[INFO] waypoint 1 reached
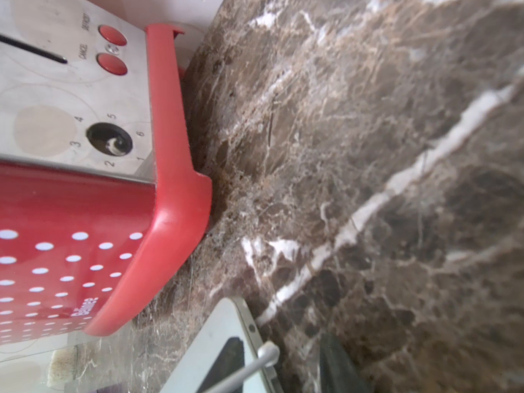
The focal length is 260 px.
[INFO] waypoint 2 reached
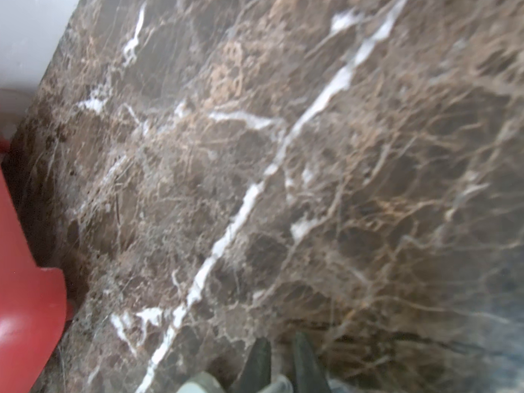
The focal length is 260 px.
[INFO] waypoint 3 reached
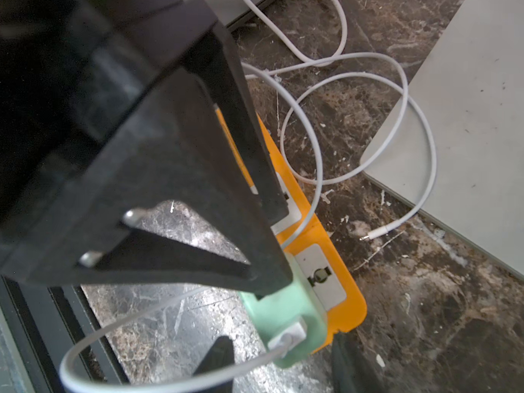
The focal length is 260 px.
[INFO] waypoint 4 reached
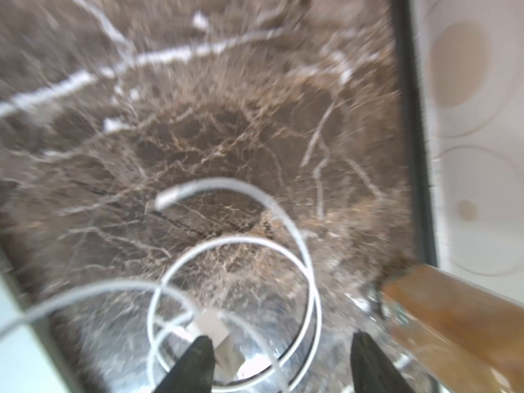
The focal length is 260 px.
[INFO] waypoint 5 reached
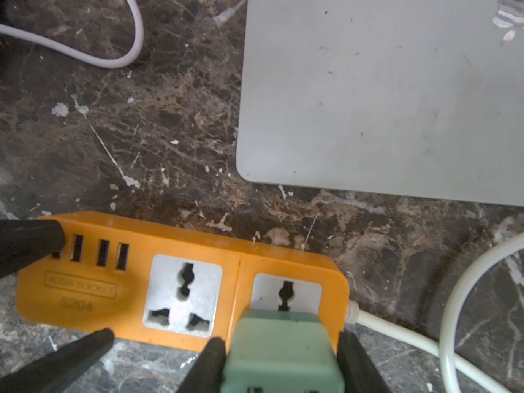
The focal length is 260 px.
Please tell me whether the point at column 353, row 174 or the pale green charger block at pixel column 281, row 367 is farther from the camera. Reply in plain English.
It would be the point at column 353, row 174.
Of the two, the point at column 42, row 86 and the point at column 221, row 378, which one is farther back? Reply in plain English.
The point at column 42, row 86 is further away.
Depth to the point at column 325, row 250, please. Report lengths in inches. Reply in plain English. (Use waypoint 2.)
It's roughly 3.6 inches from the lens.
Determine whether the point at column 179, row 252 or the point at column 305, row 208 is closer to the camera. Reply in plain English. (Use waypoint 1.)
Closer: the point at column 305, row 208
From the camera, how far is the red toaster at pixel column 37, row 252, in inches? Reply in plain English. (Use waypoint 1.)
Roughly 5.1 inches from the viewpoint.
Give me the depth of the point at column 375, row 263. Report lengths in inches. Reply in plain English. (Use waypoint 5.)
That's 6.0 inches.
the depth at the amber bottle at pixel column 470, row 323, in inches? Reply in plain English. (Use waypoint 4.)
Maybe 4.3 inches.
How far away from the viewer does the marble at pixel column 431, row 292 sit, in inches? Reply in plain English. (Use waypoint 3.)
6.1 inches, roughly.
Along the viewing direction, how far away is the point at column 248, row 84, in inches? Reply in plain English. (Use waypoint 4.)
About 6.0 inches from the camera.
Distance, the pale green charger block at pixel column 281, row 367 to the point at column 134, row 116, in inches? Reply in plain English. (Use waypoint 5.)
The distance is about 5.8 inches.
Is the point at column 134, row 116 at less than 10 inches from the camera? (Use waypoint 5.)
Yes
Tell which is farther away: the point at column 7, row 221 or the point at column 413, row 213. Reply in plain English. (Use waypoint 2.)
The point at column 7, row 221 is farther.
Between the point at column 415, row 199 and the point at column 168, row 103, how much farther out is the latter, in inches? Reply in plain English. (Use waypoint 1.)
The point at column 168, row 103 sits 3.5 inches further back.
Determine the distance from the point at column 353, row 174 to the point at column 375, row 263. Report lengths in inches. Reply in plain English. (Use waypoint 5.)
Best guess: 2.2 inches.
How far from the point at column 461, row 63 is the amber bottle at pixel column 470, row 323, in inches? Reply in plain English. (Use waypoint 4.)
Roughly 7.1 inches.
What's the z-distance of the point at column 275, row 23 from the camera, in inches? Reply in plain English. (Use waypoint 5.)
About 5.6 inches.
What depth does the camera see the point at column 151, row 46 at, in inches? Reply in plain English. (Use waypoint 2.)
It's 5.6 inches away.
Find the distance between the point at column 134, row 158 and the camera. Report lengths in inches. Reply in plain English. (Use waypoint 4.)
Roughly 5.8 inches.
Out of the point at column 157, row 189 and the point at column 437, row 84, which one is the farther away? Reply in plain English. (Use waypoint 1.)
That's the point at column 157, row 189.
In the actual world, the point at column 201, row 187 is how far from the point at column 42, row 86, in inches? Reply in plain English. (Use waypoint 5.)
Looks like 4.2 inches.
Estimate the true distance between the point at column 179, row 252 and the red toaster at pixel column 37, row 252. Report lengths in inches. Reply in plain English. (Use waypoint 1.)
That's roughly 2.5 inches.
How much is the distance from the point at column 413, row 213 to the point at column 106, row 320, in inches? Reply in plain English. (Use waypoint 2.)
They're about 6.8 inches apart.
